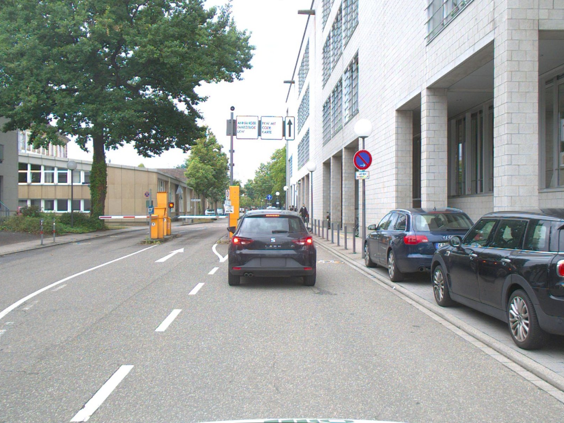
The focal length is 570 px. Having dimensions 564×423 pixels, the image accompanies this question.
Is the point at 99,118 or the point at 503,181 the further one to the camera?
the point at 99,118

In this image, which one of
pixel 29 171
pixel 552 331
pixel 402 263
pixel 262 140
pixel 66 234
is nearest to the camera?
pixel 552 331

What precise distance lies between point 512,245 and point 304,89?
5542 cm

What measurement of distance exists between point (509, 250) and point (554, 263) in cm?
93

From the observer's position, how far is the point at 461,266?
26.6 ft

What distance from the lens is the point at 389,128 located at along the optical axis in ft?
71.0

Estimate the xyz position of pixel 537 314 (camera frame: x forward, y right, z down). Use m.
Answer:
(6.03, 2.69, 1.04)

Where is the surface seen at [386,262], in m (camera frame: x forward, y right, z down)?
(12.50, 2.28, 1.06)

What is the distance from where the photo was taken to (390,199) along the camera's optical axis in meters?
21.7

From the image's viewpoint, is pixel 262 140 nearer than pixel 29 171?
Yes

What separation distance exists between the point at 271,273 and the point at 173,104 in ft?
115

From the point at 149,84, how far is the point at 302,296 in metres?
30.4

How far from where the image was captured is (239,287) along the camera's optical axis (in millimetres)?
10706

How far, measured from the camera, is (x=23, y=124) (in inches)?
1241

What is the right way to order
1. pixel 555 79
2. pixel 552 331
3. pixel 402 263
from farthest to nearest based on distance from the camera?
pixel 555 79 → pixel 402 263 → pixel 552 331

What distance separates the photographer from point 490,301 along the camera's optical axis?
7.22 meters

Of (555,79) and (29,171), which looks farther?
(29,171)

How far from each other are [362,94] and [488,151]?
31.1 ft

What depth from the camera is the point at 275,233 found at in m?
10.5

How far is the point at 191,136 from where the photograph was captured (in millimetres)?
37043

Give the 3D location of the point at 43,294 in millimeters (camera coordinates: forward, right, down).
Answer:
(10217, -4294, 1418)

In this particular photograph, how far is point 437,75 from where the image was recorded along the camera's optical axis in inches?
629

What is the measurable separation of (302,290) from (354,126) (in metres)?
19.9
